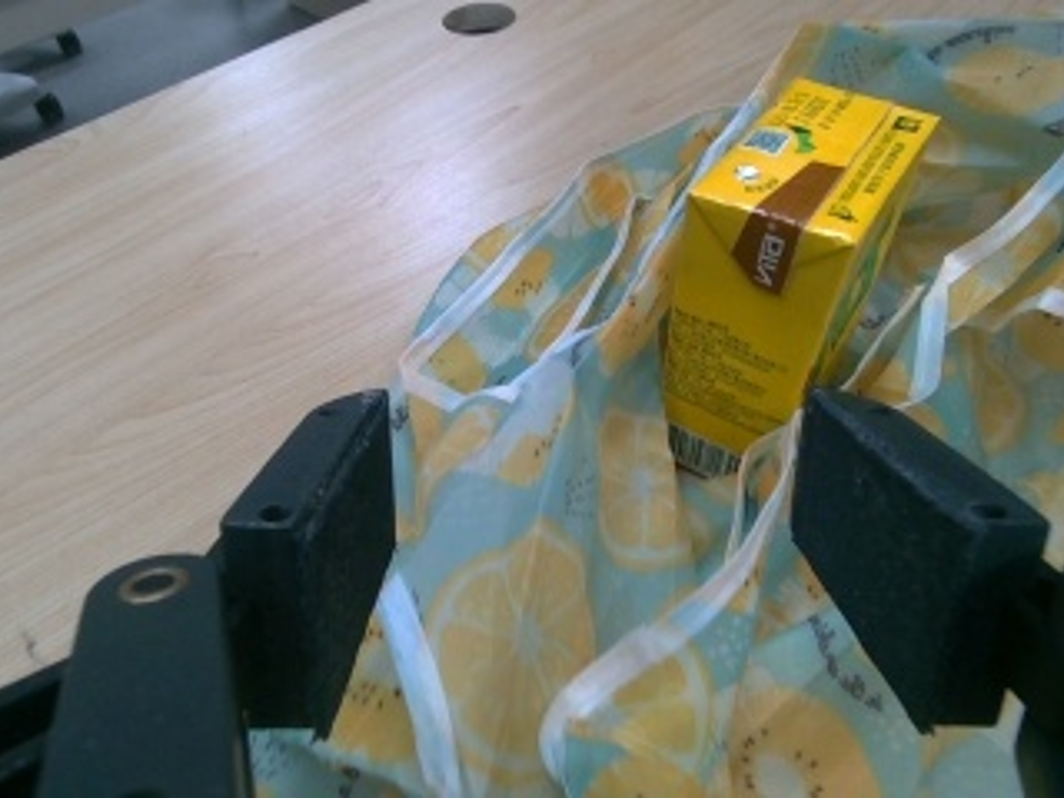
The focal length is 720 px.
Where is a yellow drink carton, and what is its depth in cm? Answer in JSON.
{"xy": [799, 197], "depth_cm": 16.4}
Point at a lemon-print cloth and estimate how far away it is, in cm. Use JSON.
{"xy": [633, 596], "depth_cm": 18.9}
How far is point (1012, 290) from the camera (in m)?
0.22
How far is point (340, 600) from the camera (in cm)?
8.1
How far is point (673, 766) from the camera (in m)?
0.15
